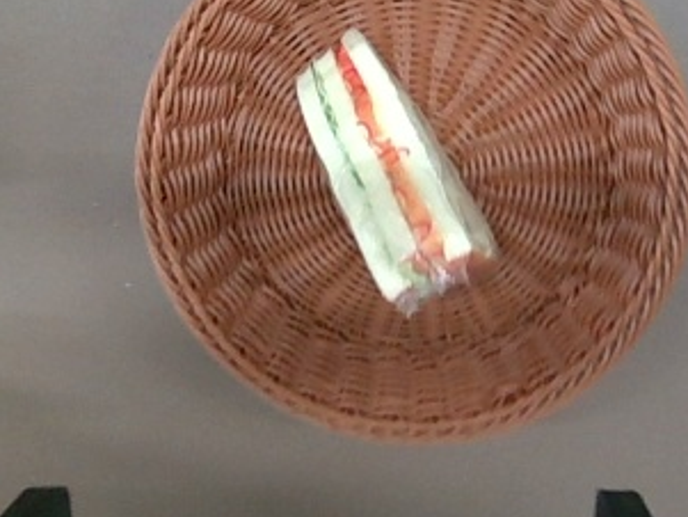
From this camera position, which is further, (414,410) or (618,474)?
(618,474)

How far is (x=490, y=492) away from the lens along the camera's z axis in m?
0.56

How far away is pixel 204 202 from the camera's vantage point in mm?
506

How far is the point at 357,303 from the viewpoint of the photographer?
0.53 m

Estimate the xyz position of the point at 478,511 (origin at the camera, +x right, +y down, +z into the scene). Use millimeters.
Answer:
(87, 161, 568)

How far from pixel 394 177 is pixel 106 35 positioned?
0.21 metres

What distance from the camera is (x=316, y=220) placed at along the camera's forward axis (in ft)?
1.69

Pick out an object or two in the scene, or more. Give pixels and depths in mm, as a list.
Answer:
- sandwich [394, 172]: 417 mm
- reddish-brown basket [218, 252]: 514 mm

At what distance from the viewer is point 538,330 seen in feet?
1.67

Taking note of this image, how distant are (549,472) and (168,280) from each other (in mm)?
264

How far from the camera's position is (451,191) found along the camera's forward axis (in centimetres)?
42.1

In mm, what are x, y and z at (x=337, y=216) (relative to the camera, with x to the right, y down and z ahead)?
(-3, -25, 512)

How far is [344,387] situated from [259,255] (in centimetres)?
9.2

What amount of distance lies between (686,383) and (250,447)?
0.28m

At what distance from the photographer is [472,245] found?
395mm

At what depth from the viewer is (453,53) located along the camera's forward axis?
47.8cm

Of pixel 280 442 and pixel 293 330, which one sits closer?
pixel 293 330

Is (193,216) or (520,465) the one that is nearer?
(193,216)
